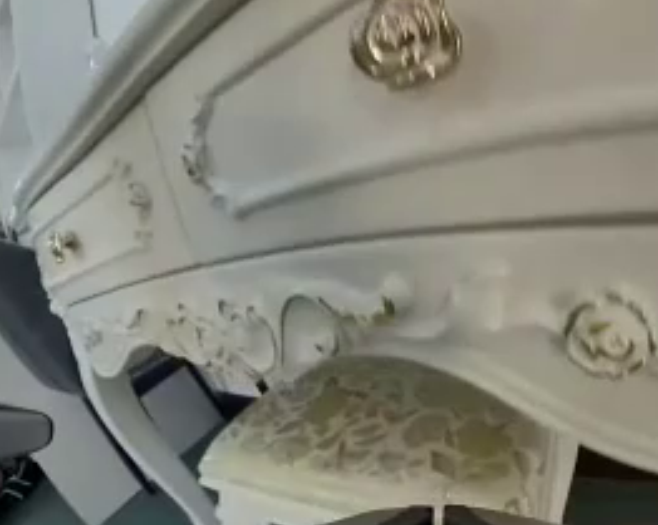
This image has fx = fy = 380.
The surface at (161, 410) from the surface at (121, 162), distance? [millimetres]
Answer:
1115
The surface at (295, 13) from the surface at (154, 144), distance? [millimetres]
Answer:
149
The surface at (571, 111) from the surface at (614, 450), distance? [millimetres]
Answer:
114
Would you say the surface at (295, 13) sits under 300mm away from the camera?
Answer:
Yes
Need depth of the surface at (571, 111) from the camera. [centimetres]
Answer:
8.6
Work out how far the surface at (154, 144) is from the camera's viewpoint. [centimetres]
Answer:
25.5
